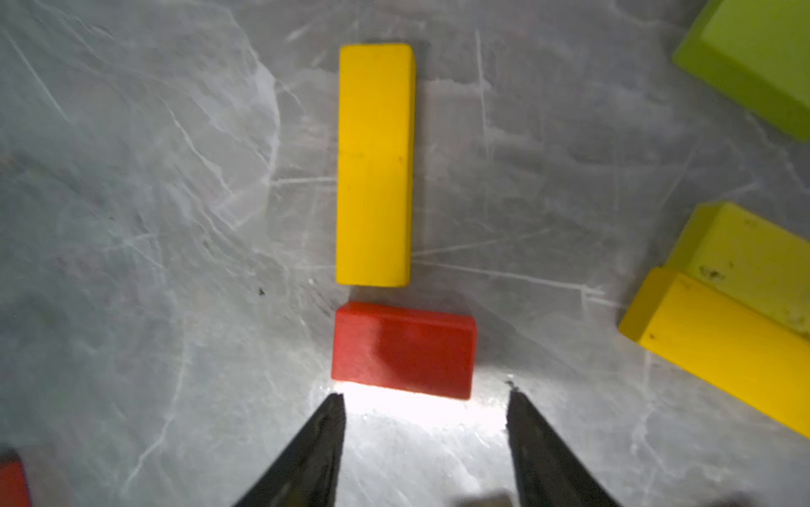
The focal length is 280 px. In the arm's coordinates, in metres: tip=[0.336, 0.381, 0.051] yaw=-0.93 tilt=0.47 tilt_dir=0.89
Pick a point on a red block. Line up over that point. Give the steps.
Red block: at (403, 349)
Spot straight below the gripper: (421, 381)
Offset right in the image ≈ -0.007 m
Offset up in the image ≈ 0.012 m
Image right, in the arm's axes = (cos(yaw), sin(yaw)) = (cos(-0.93), sin(-0.93)) = (0.598, -0.802)
Image up, in the arm's axes = (-sin(yaw), cos(yaw)) = (0.802, 0.598)
Move = offset right × image right + offset up × image up = -0.007 × (0.598, -0.802) + 0.012 × (0.802, 0.598) = (0.005, 0.013) m
New position = tip + move = (0.336, 0.381) + (0.005, 0.013) = (0.341, 0.394) m
Length of the move = √(0.005² + 0.013²) = 0.014 m
Lined up before moving (within 0.02 m)? 0.014 < 0.02, so yes
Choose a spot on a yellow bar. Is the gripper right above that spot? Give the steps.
Yellow bar: at (732, 250)
Spot straight below the gripper: (421, 381)
Offset right in the image ≈ 0.114 m
Offset up in the image ≈ 0.051 m
Image right, in the arm's axes = (cos(yaw), sin(yaw)) = (cos(-0.93), sin(-0.93)) = (0.598, -0.802)
Image up, in the arm's axes = (-sin(yaw), cos(yaw)) = (0.802, 0.598)
Move = offset right × image right + offset up × image up = 0.114 × (0.598, -0.802) + 0.051 × (0.802, 0.598) = (0.109, -0.061) m
New position = tip + move = (0.336, 0.381) + (0.109, -0.061) = (0.445, 0.320) m
Length of the move = √(0.109² + (-0.061)²) = 0.125 m
Lined up (within 0.02 m)? 0.125 ≥ 0.02, so no
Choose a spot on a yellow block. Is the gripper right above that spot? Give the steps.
Yellow block: at (378, 67)
Spot straight below the gripper: (421, 381)
Offset right in the image ≈ -0.019 m
Offset up in the image ≈ 0.117 m
Image right, in the arm's axes = (cos(yaw), sin(yaw)) = (cos(-0.93), sin(-0.93)) = (0.598, -0.802)
Image up, in the arm's axes = (-sin(yaw), cos(yaw)) = (0.802, 0.598)
Move = offset right × image right + offset up × image up = -0.019 × (0.598, -0.802) + 0.117 × (0.802, 0.598) = (0.082, 0.085) m
New position = tip + move = (0.336, 0.381) + (0.082, 0.085) = (0.418, 0.466) m
Length of the move = √(0.082² + 0.085²) = 0.118 m
Lined up (within 0.02 m)? 0.118 ≥ 0.02, so no
